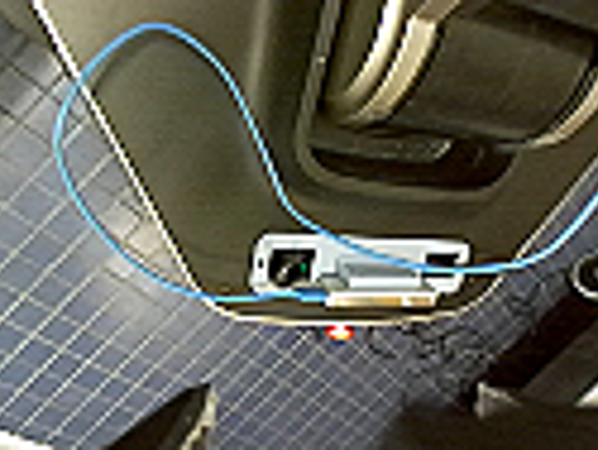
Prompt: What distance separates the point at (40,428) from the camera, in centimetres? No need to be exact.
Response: Somewhere near 74 centimetres.

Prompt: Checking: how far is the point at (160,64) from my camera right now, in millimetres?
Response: The point at (160,64) sits about 269 millimetres away.

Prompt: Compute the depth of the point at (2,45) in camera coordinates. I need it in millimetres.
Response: Depth: 493 millimetres.

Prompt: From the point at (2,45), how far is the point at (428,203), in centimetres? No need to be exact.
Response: Somewhere around 52 centimetres.

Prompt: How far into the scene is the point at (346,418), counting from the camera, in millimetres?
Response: Around 1068 millimetres.

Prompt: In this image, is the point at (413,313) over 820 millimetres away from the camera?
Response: no

